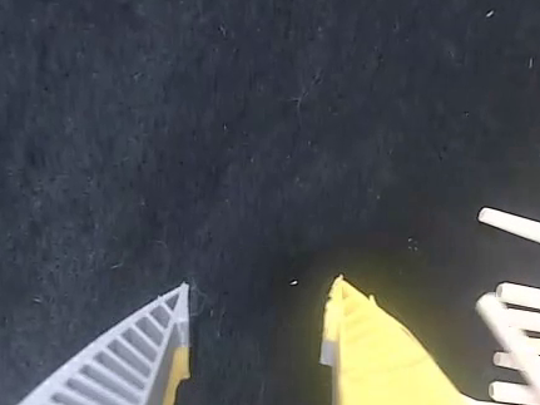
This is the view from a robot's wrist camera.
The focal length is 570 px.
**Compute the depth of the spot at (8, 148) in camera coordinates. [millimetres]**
151

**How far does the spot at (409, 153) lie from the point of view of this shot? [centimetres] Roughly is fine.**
16

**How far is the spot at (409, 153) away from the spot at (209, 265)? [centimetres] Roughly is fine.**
6

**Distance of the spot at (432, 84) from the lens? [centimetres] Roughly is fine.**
16

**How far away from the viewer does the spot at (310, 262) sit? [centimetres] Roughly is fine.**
16

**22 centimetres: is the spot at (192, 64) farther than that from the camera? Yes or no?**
no

